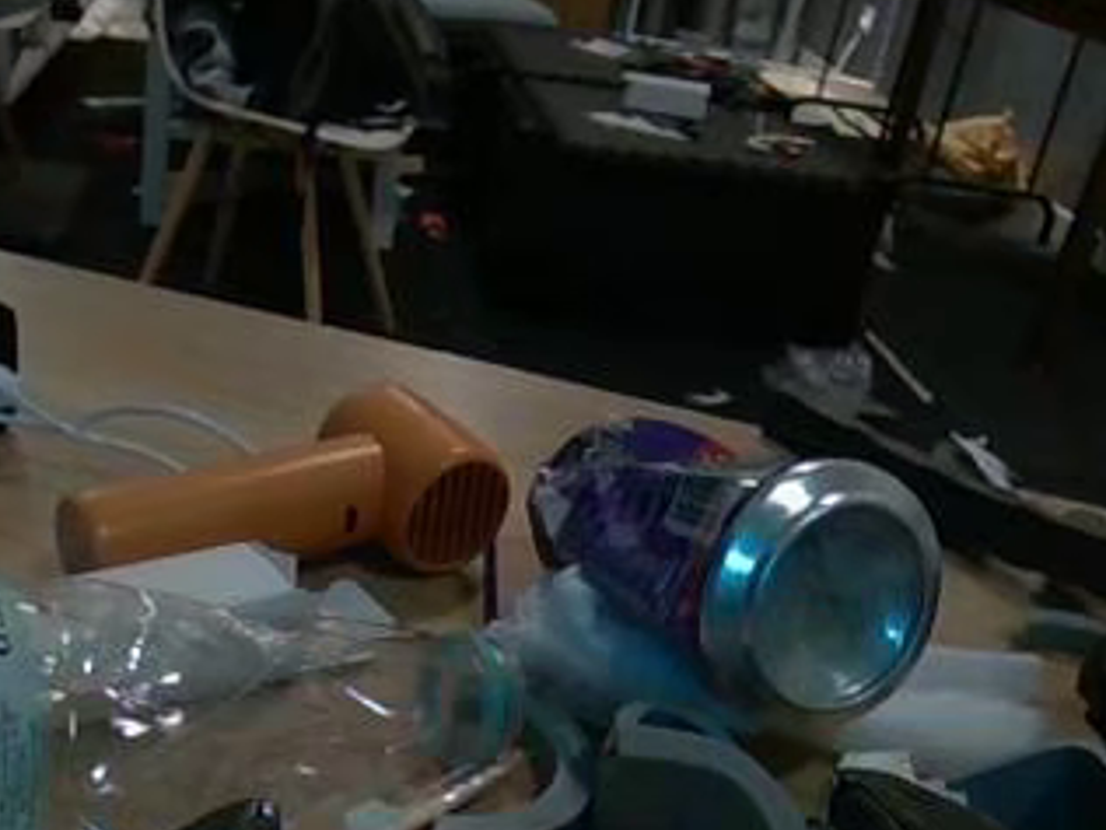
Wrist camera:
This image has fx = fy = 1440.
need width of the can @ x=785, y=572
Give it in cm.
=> It measures about 5 cm.
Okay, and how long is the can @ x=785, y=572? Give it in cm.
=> Looks like 10 cm.
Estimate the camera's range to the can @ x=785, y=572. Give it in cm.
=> I'd say 31 cm.
